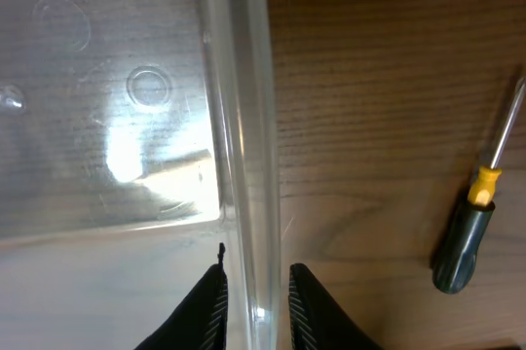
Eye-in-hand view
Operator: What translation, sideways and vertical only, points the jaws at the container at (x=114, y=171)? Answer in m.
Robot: left: 0.074 meters, up: 0.005 meters
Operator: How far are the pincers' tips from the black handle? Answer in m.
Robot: approximately 0.168 meters
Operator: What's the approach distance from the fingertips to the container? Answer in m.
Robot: approximately 0.076 meters
